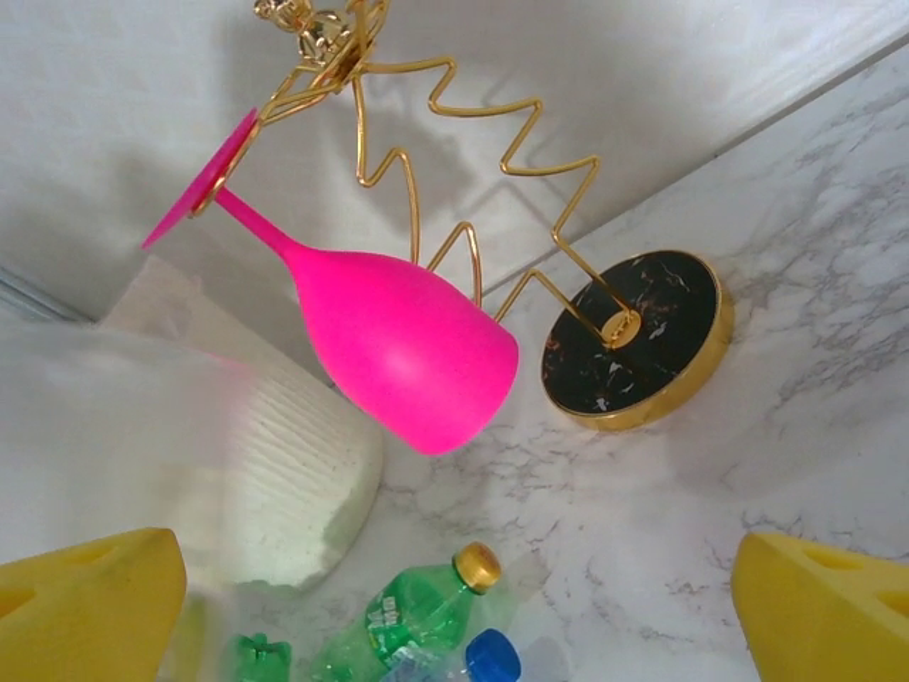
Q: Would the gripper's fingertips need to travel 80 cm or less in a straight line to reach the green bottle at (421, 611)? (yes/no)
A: Yes
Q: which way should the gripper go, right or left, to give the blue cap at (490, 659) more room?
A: Left
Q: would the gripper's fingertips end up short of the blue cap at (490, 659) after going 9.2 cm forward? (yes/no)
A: Yes
